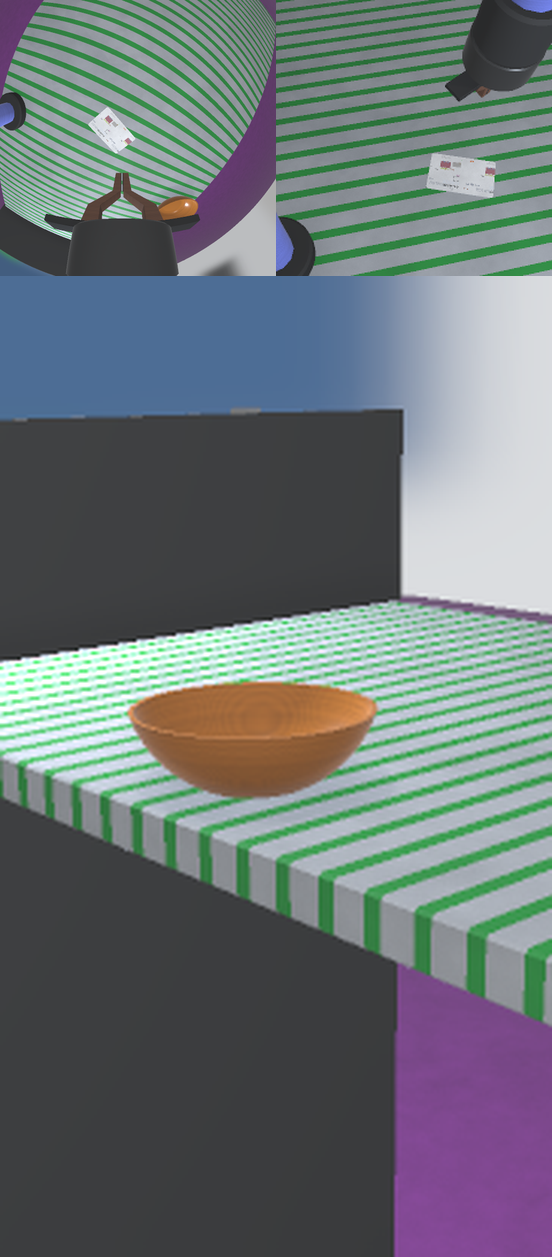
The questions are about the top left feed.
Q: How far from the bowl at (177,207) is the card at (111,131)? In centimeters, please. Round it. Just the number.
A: 32
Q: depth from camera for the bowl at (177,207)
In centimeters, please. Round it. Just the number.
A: 37
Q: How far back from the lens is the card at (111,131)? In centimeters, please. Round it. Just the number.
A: 26
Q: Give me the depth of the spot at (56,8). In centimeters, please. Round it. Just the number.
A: 14
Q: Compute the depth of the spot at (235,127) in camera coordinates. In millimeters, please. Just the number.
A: 296
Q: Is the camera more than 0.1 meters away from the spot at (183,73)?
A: yes
